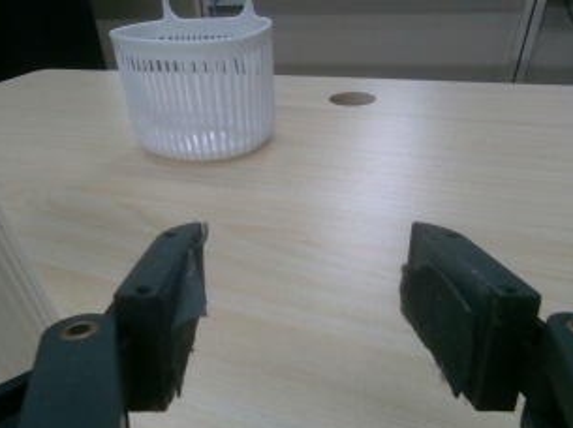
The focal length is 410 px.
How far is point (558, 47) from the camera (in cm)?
132.3
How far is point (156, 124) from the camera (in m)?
0.33
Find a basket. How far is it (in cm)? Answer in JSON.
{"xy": [194, 62], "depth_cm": 28.1}
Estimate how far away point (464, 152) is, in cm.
32.1
